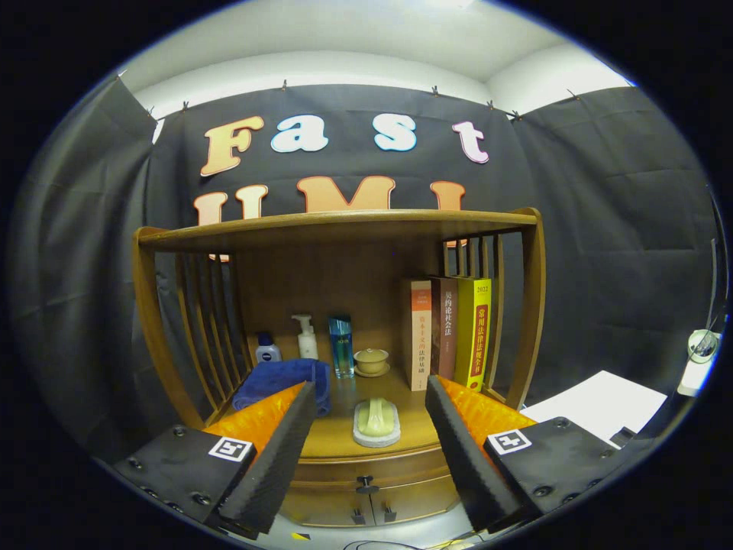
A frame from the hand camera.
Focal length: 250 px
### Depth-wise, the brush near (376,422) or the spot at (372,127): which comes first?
The brush near (376,422).

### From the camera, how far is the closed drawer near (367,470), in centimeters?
27.4 centimeters.

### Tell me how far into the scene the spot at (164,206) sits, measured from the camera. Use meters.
0.720 meters.

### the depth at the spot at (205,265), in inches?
16.2 inches.

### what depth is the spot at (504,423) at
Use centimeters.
7.8 centimeters.

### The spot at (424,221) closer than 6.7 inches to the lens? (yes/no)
No.

